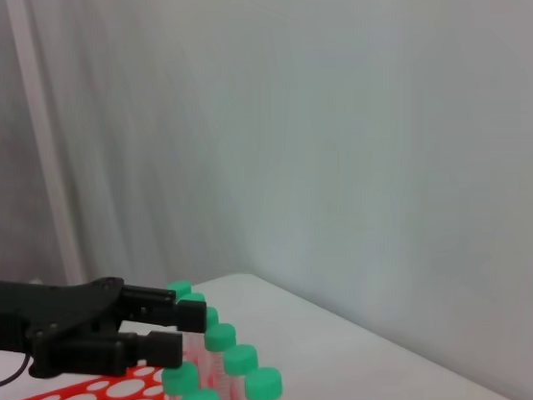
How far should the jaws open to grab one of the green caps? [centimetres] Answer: Roughly 2.0 cm.
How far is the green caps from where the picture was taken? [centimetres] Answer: Roughly 38.0 cm.
